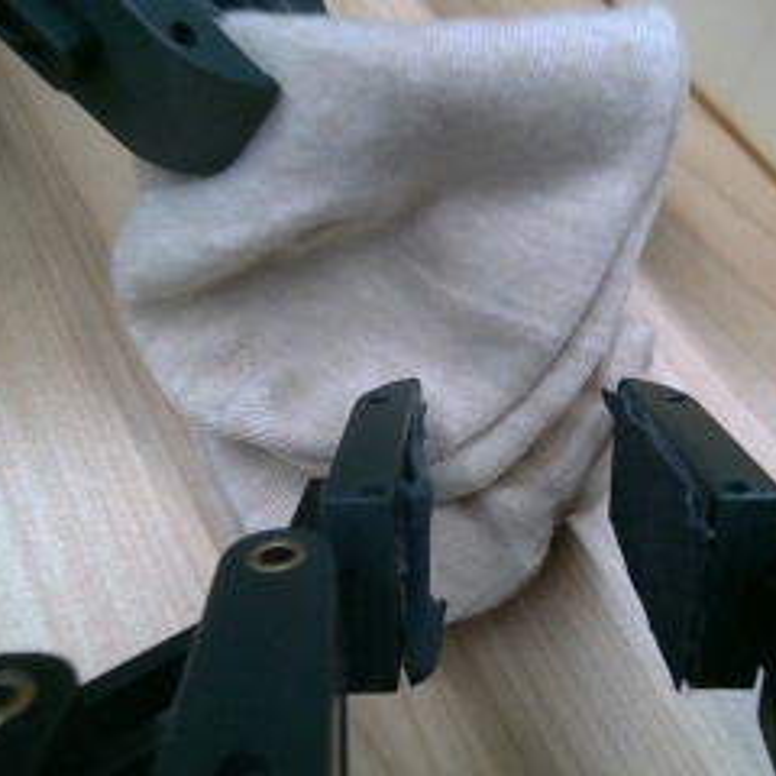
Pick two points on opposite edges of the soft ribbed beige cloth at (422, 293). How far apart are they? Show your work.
Real span ≈ 6.5 cm
Opposite edges: (118, 251), (621, 321)
Span in the image = √((621 − 118)² + (321 − 251)²) = 508 px
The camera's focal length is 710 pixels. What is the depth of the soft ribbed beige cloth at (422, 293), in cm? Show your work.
Distance = focal length × real span / span in the image = 710 × 6.5 / 508 = 9.1 cm
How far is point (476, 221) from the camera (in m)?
0.09
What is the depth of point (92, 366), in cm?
12.7
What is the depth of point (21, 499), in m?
0.12
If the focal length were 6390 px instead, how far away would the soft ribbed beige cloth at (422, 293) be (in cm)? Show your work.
Distance = focal length × real span / span in the image = 6390 × 6.5 / 508 = 81.8 cm
